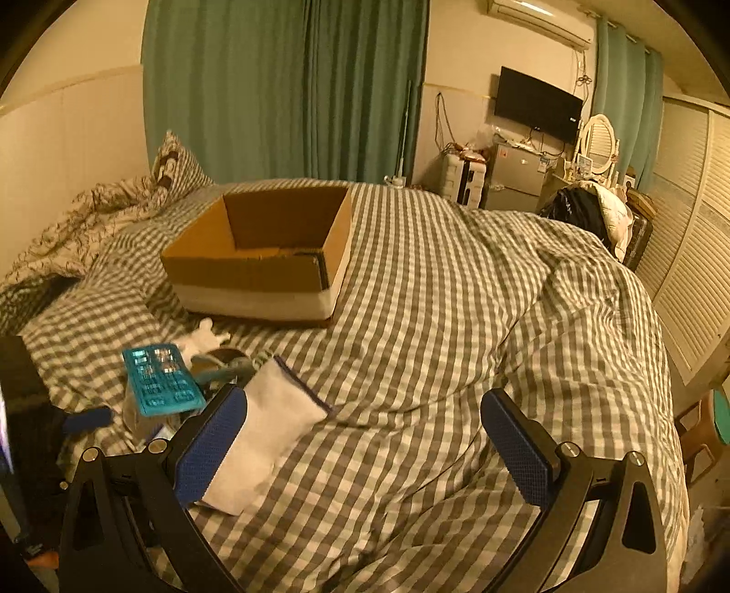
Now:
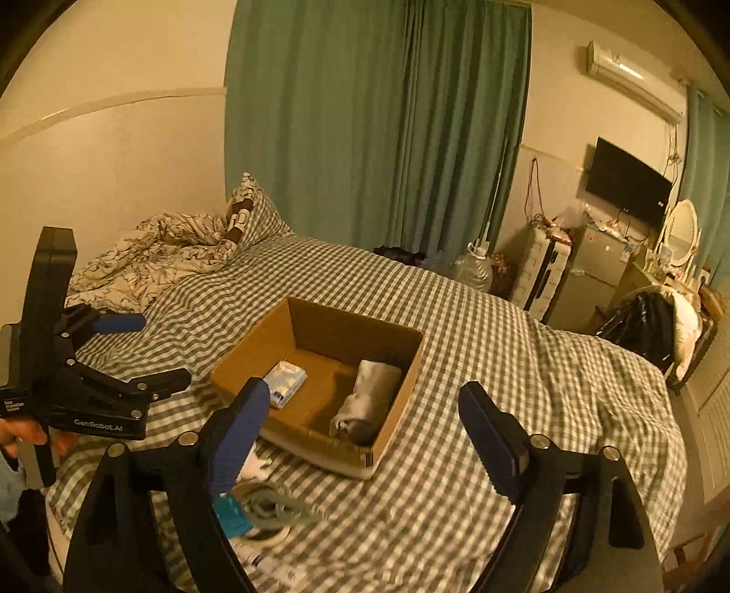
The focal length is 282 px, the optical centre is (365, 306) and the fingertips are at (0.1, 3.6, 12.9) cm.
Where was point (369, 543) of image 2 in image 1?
[351, 381]
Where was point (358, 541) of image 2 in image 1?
[338, 381]
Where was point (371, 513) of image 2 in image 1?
[343, 353]
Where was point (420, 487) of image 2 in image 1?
[385, 320]
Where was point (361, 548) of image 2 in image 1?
[343, 387]
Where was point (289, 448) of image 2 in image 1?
[243, 308]
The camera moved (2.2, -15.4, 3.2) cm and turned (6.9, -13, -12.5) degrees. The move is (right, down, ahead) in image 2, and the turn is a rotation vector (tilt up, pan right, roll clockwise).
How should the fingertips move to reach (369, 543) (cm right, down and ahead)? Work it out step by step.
In image 1: (351, 381)
Lens distortion: too large to triangulate
Depth by eye ~ 23.1 cm
Right of the camera ~ 0.5 cm
Down from the camera ~ 26.4 cm
Offset = (right, down, depth) - fingertips = (0.5, 26.4, 23.1) - (0.1, 3.6, 12.9) = (0.4, 22.8, 10.2) cm
Between the fingers? no
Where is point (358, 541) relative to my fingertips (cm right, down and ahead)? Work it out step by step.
In image 1: (338, 381)
Lens distortion: too large to triangulate
Depth by eye ~ 23.0 cm
Right of the camera ~ -0.8 cm
Down from the camera ~ 25.9 cm
Offset = (right, down, depth) - fingertips = (-0.8, 25.9, 23.0) - (0.1, 3.6, 12.9) = (-0.9, 22.3, 10.1) cm
Between the fingers? no
